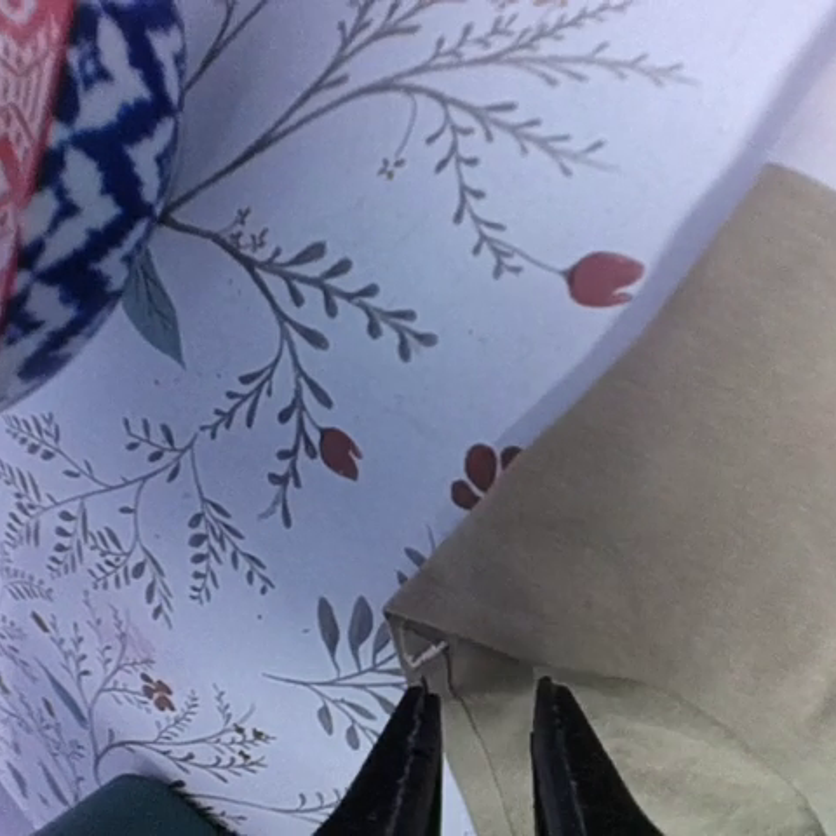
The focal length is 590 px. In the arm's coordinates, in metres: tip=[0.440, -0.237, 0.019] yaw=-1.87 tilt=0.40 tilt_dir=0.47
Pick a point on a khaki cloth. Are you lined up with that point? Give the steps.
Khaki cloth: pixel (772, 547)
Going straight down, the gripper lands at: (507, 671)
Offset right in the picture ≈ 0.045 m
Offset up in the picture ≈ 0.030 m
Picture right, in the arm's axes = (cos(yaw), sin(yaw)) = (cos(-1.87), sin(-1.87)) = (-0.295, -0.956)
Picture up, in the arm's axes = (-sin(yaw), cos(yaw)) = (0.956, -0.295)
Move = offset right · picture right + offset up · picture up = 0.045 · (-0.295, -0.956) + 0.030 · (0.956, -0.295) = (0.015, -0.052) m
Target = tip + move = (0.440, -0.237) + (0.015, -0.052) = (0.455, -0.289) m
Distance to move = √(0.015² + (-0.052)²) = 0.054 m
Lined up (within 0.02 m)? 0.054 ≥ 0.02, so no
